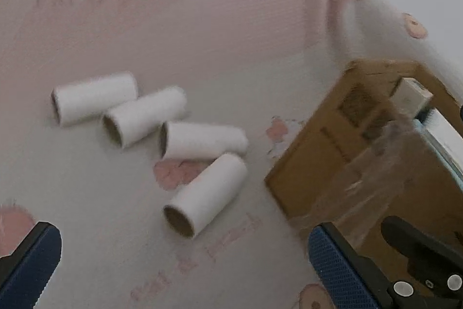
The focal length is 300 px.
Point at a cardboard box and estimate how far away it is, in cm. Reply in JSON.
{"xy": [350, 119], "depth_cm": 23.3}
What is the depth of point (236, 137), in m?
0.34
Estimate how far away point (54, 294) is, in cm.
19.5
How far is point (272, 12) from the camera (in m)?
0.47
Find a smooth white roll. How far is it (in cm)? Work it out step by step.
Location: (199, 202)
Edges: (193, 180), (222, 209)
Size in the image = sqrt((222 - 193)^2 + (209 - 180)^2) = 41 px
Real size ≈ 4.0 cm
Distance from the camera = focal length * real size / size in the image = 300 * 4.0 / 41 = 29.3 cm
